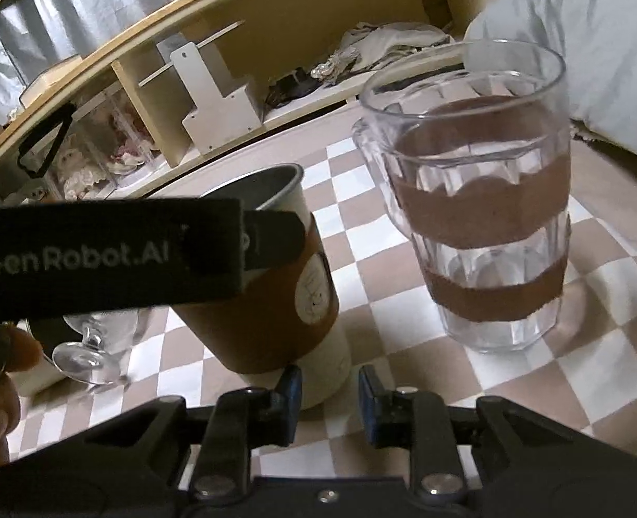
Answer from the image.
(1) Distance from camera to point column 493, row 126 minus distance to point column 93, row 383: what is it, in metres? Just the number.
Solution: -0.179
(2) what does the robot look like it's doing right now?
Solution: The open gripper seems to be lining up to grab a cup.
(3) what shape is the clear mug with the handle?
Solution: roughly cylindrical, faceted sides
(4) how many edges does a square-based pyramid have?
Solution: 8 edges
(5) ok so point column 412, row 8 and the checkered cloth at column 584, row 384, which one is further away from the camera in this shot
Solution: point column 412, row 8
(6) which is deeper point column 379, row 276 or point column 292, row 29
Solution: point column 292, row 29
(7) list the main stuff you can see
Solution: gripper, brown and white cup, glass mug, stemmed glass, checkered cloth, wooden shelf
